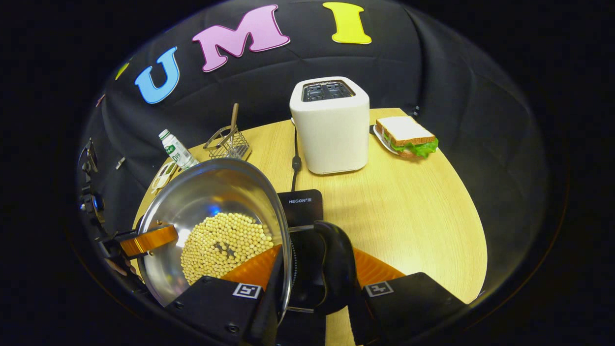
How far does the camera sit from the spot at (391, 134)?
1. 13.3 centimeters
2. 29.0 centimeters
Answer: 2
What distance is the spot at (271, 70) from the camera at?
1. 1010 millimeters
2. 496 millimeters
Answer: 2
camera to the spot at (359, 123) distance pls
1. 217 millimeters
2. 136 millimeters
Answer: 1
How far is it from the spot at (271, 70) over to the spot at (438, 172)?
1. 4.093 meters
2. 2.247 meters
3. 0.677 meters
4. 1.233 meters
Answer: 3
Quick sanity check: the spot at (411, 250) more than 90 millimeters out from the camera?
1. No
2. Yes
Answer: 2
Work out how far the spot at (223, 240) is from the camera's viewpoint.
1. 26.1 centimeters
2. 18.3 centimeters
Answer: 2
